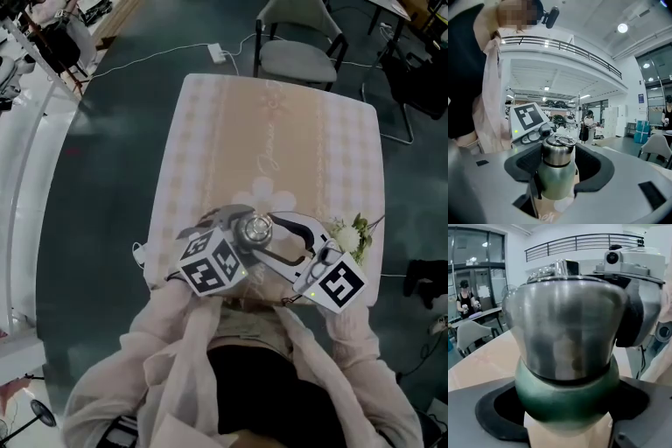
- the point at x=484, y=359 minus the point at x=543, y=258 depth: -11.6 ft
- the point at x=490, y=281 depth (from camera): 10.7 ft
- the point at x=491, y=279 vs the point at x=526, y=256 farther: the point at x=526, y=256
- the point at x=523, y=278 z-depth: 14.9 ft
